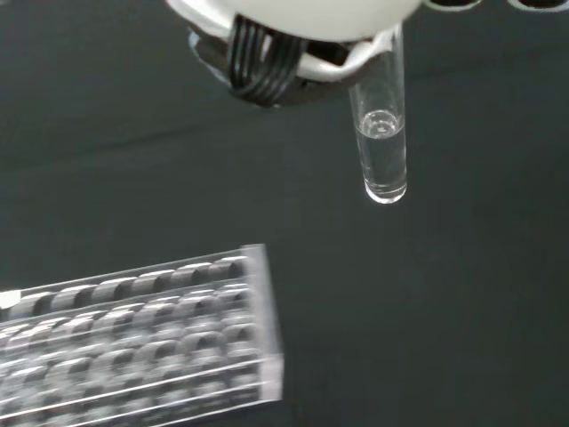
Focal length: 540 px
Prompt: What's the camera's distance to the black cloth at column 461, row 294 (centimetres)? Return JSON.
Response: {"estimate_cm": 42.7}

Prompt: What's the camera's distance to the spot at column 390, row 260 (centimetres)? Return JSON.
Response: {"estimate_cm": 44.5}

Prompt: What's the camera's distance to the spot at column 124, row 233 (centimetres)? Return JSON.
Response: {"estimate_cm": 45.8}

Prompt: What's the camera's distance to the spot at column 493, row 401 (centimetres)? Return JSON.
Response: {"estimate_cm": 37.6}

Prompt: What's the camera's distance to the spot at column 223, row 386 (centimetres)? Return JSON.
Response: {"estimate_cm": 37.6}

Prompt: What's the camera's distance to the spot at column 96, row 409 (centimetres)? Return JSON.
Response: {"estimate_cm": 36.4}

